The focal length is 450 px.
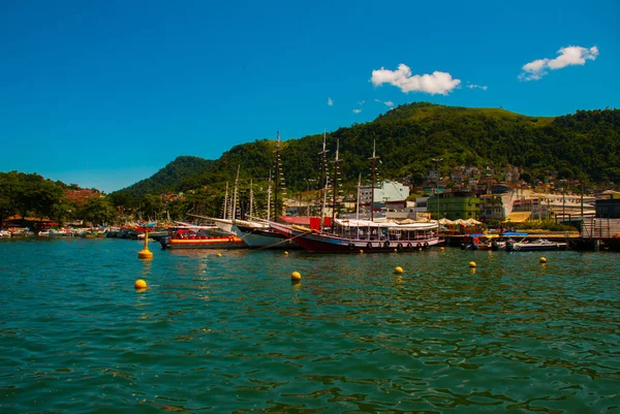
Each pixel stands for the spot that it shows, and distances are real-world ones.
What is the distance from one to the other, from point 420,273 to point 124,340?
2406 centimetres

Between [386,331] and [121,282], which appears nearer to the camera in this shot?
[386,331]

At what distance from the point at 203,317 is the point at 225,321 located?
1.20 meters

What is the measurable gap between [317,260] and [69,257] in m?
26.2

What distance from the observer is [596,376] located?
1085 centimetres

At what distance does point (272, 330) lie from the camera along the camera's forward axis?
14820 mm

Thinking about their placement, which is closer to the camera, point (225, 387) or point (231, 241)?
point (225, 387)

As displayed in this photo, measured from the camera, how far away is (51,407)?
874 cm

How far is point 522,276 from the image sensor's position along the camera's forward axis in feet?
106

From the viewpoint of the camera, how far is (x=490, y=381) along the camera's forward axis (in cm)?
1044

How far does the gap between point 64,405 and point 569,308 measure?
1954 centimetres

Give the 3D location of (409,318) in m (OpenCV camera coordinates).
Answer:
(3.80, 4.25, 17.02)

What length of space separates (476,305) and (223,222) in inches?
2030

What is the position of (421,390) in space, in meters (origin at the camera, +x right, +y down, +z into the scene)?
(2.43, 4.02, 9.76)

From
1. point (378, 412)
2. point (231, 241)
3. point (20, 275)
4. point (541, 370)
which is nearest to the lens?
point (378, 412)

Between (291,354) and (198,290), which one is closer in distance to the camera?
(291,354)

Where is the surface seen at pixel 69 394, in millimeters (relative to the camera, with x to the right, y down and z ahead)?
(-5043, 3947, 9367)

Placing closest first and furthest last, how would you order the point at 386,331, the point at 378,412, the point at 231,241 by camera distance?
the point at 378,412 < the point at 386,331 < the point at 231,241

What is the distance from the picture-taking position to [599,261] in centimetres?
4444

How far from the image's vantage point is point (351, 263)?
131 feet

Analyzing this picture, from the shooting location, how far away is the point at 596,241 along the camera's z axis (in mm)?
63031

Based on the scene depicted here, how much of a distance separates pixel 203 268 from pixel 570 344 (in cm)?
2695

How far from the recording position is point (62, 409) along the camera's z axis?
8.66 m
